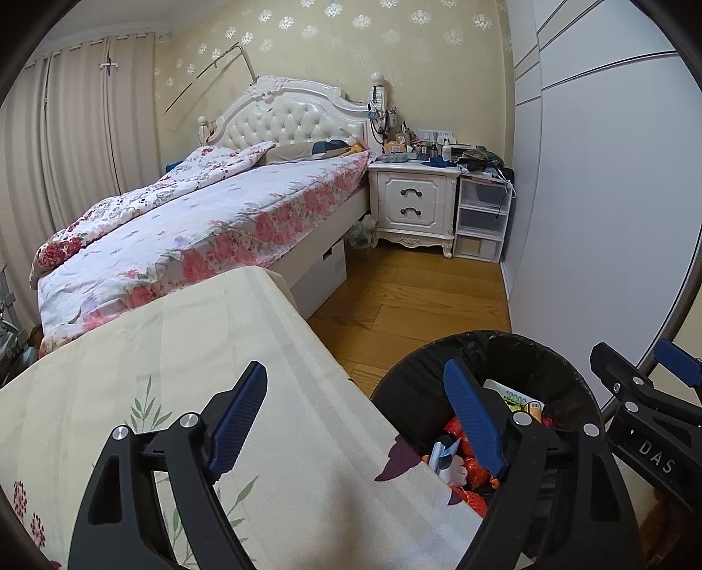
**Question:** Based on this photo, what's the distance between pixel column 497, row 166 and pixel column 349, row 504?
A. 6 feet B. 11 feet C. 3 feet
**Answer:** A

**Question:** Say how far pixel column 157, row 147 is from pixel column 293, row 101.
A. 14 feet B. 9 feet C. 6 feet D. 4 feet
**Answer:** C

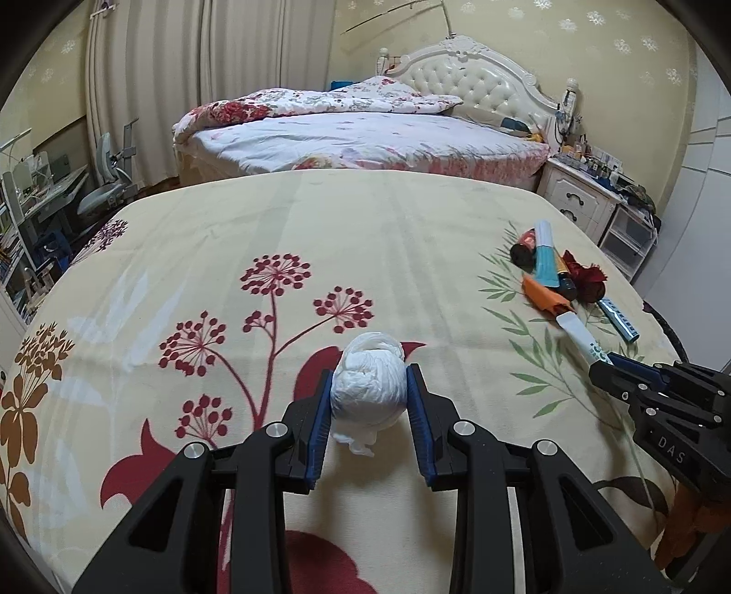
**Question:** Based on this photo, what's the distance between pixel column 362, row 134 and pixel column 447, row 288?
A. 2 feet B. 3 feet
**Answer:** A

**Question:** Say how far pixel column 521, row 423 is from pixel column 534, row 122.
A. 5 feet B. 3 feet C. 7 feet
**Answer:** C

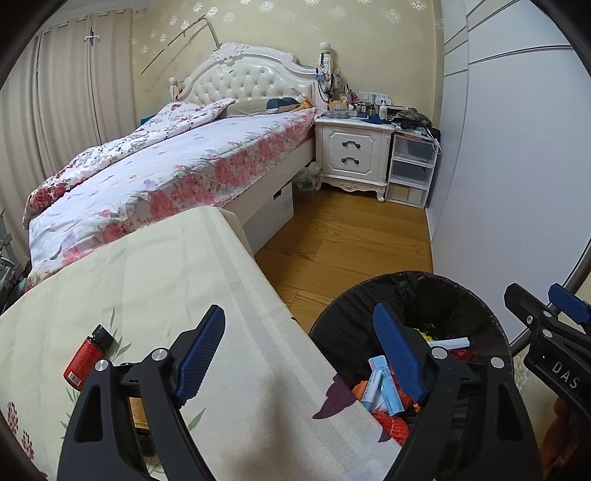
**Question:** Based on this photo, what's the distance between pixel column 320, row 185 and pixel column 154, row 242?
A. 10 feet B. 5 feet
**Answer:** B

**Question:** Say how far pixel column 414, row 259 is from pixel column 483, row 234. Answer in feet. Roughly is fine.
**Answer:** 2 feet

